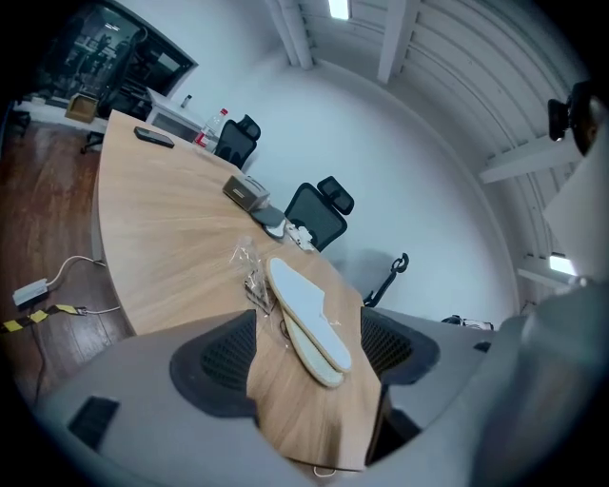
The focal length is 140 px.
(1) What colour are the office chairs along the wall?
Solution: Black
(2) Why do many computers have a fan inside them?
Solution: The fan moves air over hot parts to stop them overheating.
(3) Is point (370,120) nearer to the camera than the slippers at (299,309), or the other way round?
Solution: the slippers at (299,309)
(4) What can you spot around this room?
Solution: There is a long wooden table with white slippers, clear plastic packaging, a phone-like dark object, a small box and a bottle, with black office chairs beside it.
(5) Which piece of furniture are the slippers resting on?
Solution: Table
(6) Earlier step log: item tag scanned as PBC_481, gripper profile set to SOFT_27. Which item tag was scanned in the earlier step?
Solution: The item tag scanned was PBC_481.
